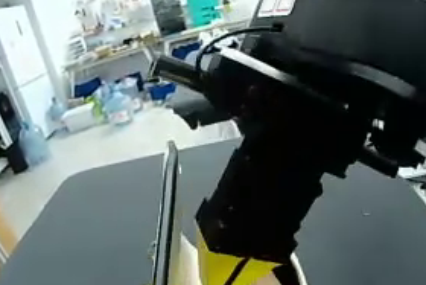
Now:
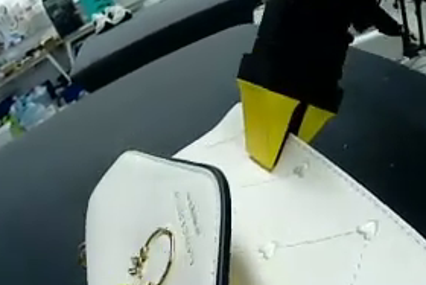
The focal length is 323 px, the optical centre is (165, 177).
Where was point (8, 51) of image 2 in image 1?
[106, 33]
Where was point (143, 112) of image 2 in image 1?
hidden
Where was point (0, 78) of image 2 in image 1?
[93, 58]
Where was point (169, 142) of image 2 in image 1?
hidden
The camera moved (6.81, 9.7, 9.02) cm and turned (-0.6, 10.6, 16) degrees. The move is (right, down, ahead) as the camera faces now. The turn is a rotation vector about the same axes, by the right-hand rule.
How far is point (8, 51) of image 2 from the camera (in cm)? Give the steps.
In image 1: (106, 33)
Lens distortion: too large to triangulate
Depth ≈ 423.3 cm
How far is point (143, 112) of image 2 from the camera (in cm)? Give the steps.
In image 1: hidden, so can't triangulate
Depth ≈ 43.8 cm
